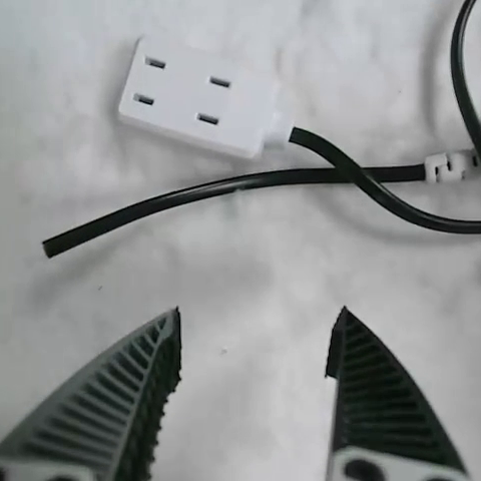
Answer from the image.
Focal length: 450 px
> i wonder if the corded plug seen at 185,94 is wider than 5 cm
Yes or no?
No.
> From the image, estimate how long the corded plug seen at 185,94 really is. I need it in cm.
5.3 cm.
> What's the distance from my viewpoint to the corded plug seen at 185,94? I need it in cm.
13.8 cm.
